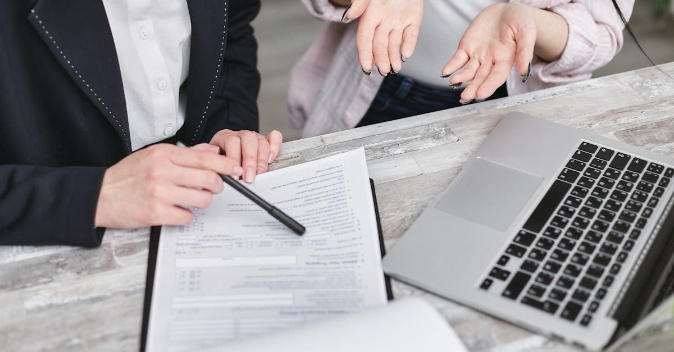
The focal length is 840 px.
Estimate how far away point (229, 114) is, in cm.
114.0
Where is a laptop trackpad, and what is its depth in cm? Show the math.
Pixel: (489, 194)
Opposite edges: (435, 206), (538, 186)
Size in pixels = sqrt((538 - 435)^2 + (206 - 186)^2) = 105 px
Real size: about 10.3 cm
Distance from the camera = focal length * real size / size in pixels = 840 * 10.3 / 105 = 82.4 cm
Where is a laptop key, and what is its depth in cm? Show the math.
Pixel: (547, 205)
Opposite edges: (529, 230), (574, 171)
Size in pixels = sqrt((574 - 529)^2 + (230 - 171)^2) = 74 px
Real size: about 7.1 cm
Distance from the camera = focal length * real size / size in pixels = 840 * 7.1 / 74 = 80.6 cm
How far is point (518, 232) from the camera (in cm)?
77.6
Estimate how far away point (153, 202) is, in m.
0.784
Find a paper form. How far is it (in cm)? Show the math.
Pixel: (270, 257)
Opposite edges: (149, 322), (373, 207)
Size in pixels = sqrt((373 - 149)^2 + (322 - 207)^2) = 252 px
Real size: about 23.1 cm
Distance from the camera = focal length * real size / size in pixels = 840 * 23.1 / 252 = 77.0 cm
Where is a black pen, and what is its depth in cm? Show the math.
Pixel: (262, 202)
Opposite edges: (176, 143), (304, 232)
Size in pixels = sqrt((304 - 176)^2 + (232 - 143)^2) = 156 px
Real size: about 14.8 cm
Distance from the camera = focal length * real size / size in pixels = 840 * 14.8 / 156 = 79.7 cm
